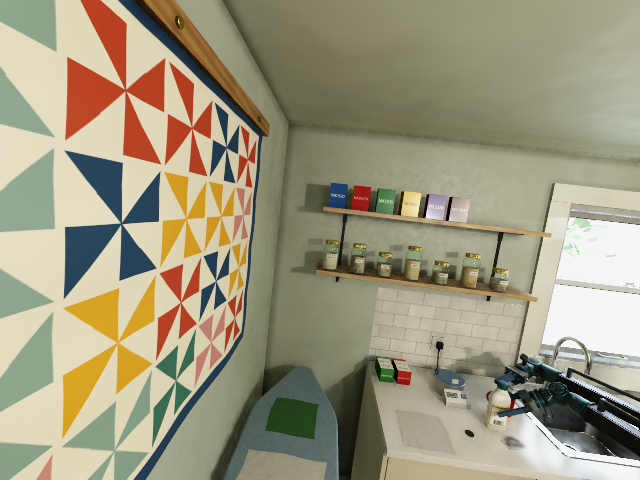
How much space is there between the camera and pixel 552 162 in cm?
149.0

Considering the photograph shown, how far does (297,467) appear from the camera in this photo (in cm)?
96.6

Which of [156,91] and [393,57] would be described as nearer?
[156,91]

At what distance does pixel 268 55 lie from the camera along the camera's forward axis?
2.751ft

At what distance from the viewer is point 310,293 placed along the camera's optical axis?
5.369 feet

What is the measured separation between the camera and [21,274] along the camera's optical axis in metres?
0.257

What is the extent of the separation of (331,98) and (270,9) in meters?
0.501

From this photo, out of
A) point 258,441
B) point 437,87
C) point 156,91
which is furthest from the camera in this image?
point 258,441

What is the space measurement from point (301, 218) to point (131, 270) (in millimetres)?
1215

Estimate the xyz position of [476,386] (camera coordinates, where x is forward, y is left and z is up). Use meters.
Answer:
(1.525, -0.852, -0.798)

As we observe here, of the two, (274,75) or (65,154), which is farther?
(274,75)

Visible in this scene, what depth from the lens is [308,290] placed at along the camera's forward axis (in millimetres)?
1635

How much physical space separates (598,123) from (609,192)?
66.6 cm

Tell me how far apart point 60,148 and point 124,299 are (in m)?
0.208

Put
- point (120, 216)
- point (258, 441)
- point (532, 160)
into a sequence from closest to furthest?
point (120, 216) < point (258, 441) < point (532, 160)

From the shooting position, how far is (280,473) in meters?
0.938

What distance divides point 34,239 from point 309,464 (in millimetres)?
1091

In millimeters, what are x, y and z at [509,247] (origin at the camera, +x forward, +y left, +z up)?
(1550, -1048, -41)

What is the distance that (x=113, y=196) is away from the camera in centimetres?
35.0

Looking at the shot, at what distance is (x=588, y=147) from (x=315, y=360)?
1.785 m

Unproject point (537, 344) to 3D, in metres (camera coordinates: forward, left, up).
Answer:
(1.582, -1.228, -0.590)

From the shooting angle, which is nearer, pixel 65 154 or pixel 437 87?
pixel 65 154

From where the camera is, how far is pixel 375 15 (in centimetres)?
61.6
